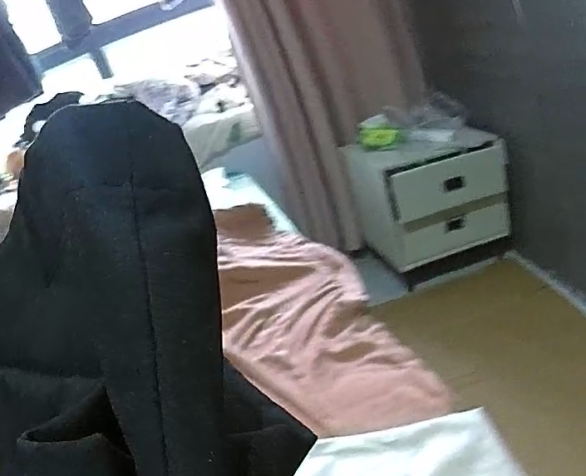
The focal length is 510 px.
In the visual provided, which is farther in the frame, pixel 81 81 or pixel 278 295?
pixel 81 81

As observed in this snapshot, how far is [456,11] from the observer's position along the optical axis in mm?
1439

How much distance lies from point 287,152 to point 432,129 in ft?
1.57

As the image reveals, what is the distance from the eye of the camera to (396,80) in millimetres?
1717

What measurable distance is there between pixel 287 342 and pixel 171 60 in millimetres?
1594

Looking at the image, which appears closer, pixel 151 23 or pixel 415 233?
pixel 415 233

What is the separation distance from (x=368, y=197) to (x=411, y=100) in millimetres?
420

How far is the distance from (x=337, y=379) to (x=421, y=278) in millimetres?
1041

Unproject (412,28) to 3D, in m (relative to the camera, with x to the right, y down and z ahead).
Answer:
(0.455, -0.751, 1.696)

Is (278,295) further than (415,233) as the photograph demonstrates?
No

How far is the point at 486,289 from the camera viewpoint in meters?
1.49

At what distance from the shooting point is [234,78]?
191.3cm

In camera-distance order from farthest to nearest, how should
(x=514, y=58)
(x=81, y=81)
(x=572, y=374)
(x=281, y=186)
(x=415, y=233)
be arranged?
(x=81, y=81) → (x=281, y=186) → (x=415, y=233) → (x=514, y=58) → (x=572, y=374)

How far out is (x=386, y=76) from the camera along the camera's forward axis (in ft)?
5.59

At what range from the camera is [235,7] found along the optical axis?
1.51m

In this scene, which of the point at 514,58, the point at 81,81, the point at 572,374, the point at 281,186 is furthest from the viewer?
the point at 81,81

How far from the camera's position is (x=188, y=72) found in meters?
1.86

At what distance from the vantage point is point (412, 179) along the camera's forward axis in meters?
1.42

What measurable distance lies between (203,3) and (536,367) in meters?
2.18

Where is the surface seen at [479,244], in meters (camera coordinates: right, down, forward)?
(0.586, -0.007, 1.548)

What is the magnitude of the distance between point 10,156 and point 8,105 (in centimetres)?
23.5

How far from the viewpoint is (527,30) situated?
46.40 inches

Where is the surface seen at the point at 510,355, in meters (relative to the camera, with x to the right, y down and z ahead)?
(0.563, 0.255, 1.204)
